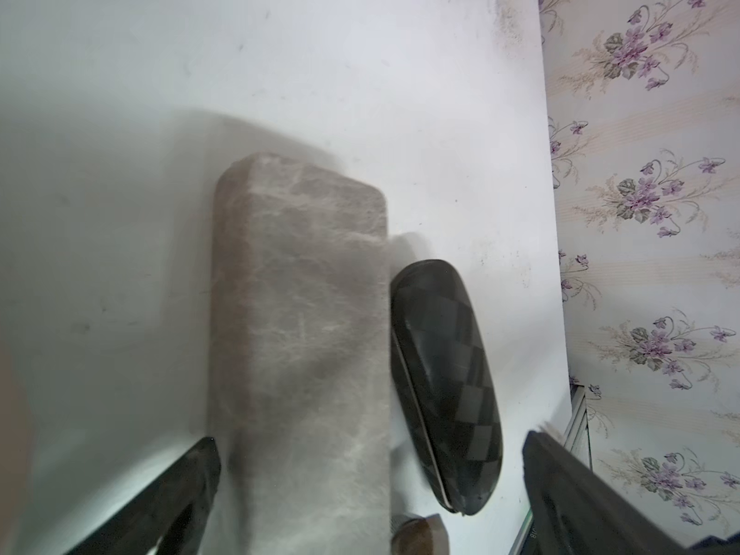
- estimated depth of the black checked case @ 446,375: 16.9 centimetres
- the spot at 662,447 depth from viewpoint: 53.0 centimetres
- the spot at 625,215 camera range: 50.9 centimetres
- the spot at 147,30-the spot at 451,395 closer to camera: the spot at 147,30
